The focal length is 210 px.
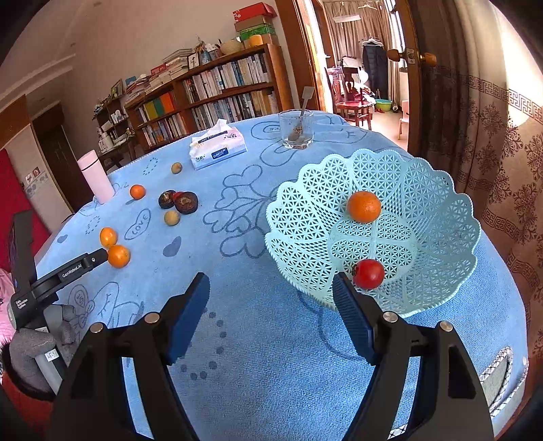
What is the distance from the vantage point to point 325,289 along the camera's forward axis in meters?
0.164

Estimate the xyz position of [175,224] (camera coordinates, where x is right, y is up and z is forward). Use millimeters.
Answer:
(-150, -3, 313)

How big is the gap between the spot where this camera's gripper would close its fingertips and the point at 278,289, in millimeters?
74

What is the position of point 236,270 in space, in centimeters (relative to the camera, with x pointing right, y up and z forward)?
(-3.6, -5.3, 22.5)

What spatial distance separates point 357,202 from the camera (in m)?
0.215

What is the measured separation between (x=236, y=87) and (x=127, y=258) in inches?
53.05

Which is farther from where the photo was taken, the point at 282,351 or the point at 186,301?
the point at 282,351

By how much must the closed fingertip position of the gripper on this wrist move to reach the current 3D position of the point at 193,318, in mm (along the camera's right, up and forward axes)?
(-37, -9, -42)

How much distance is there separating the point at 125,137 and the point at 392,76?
4605 mm

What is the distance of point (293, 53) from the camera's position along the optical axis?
104.5cm

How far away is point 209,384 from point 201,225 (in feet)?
0.716

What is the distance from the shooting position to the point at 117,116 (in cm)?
179.2

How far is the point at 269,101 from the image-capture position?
1178mm

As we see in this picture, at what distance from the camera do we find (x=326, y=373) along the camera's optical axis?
0.408 ft

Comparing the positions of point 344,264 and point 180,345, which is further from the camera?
point 344,264

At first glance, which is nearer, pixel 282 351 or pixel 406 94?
pixel 282 351

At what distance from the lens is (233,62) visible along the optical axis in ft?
3.500

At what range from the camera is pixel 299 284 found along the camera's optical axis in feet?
0.488

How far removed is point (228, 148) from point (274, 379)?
1.407ft

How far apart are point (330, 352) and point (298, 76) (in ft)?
4.917

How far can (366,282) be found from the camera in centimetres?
16.1

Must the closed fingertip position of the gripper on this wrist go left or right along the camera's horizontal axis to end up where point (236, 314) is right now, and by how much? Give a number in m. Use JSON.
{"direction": "left", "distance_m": 0.032}

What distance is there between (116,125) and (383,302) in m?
2.930

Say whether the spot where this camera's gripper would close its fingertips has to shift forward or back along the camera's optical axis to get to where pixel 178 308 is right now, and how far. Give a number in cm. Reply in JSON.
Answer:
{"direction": "back", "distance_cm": 4.9}

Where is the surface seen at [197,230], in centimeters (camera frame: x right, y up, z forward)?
(-10.5, -1.1, 29.1)

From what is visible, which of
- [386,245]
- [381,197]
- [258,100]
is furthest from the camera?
[258,100]

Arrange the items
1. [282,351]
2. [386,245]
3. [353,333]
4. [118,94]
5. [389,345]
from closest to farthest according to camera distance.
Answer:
1. [389,345]
2. [353,333]
3. [282,351]
4. [386,245]
5. [118,94]
